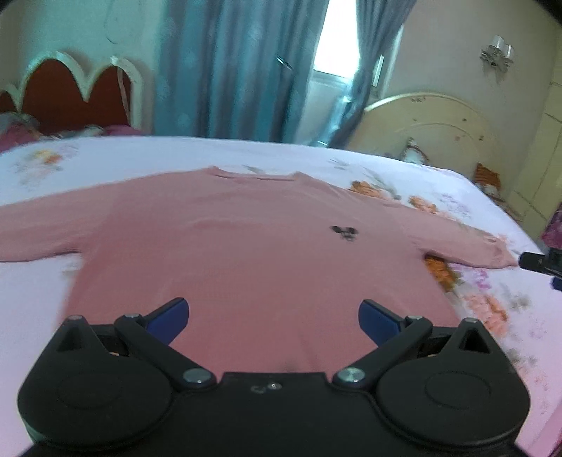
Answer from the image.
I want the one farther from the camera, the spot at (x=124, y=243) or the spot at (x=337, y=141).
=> The spot at (x=337, y=141)
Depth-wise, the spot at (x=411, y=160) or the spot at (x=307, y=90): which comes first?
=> The spot at (x=307, y=90)
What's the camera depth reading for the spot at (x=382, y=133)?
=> Approximately 1.5m
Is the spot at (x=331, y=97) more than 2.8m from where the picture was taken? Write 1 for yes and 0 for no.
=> 0
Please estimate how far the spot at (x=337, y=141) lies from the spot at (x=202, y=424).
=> Approximately 1.5m
